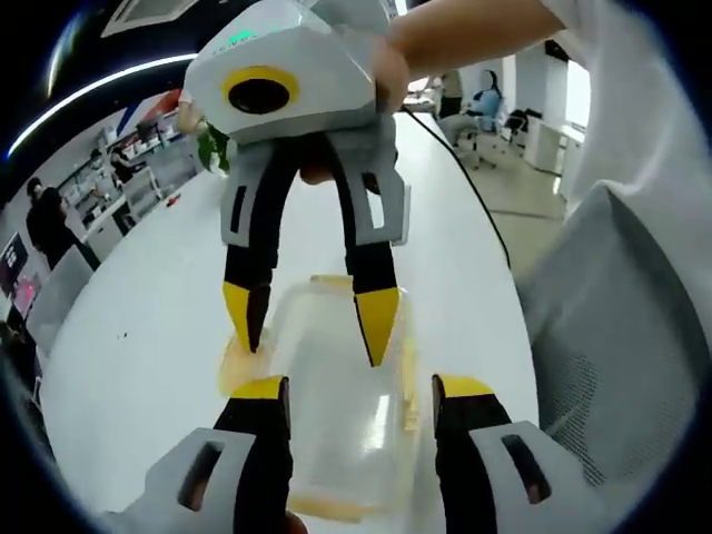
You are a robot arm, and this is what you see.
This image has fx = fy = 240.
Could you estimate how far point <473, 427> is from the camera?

2.2 in.

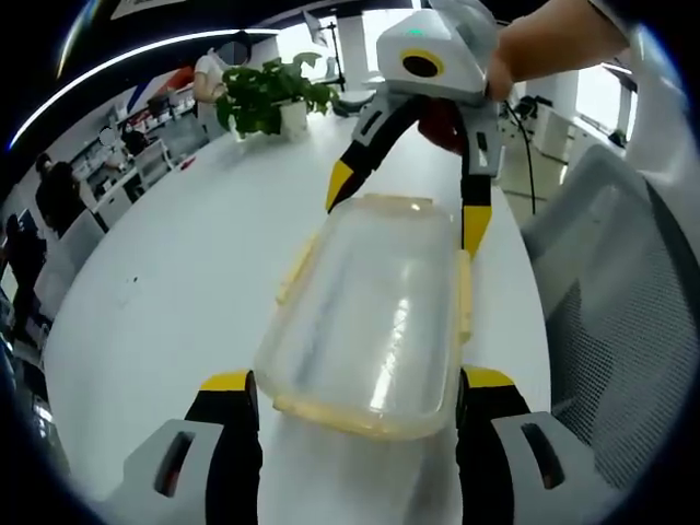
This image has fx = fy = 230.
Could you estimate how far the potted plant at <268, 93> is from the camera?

17.7 in.

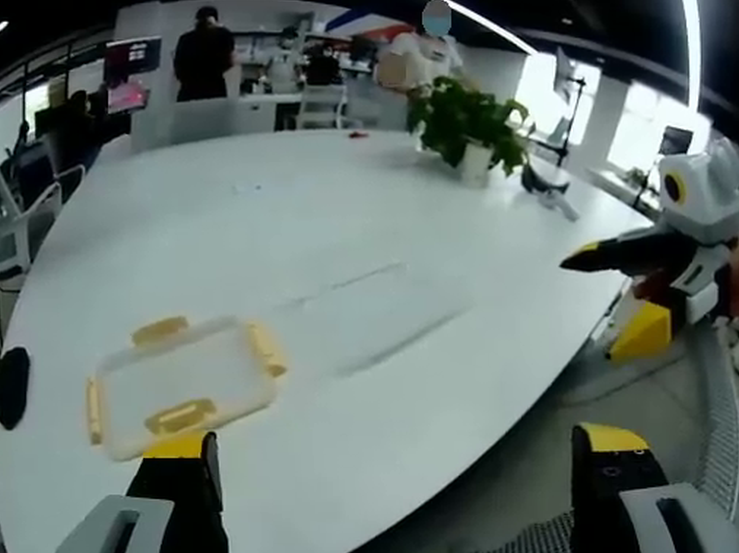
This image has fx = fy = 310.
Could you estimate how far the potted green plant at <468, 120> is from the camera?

27.9 in.

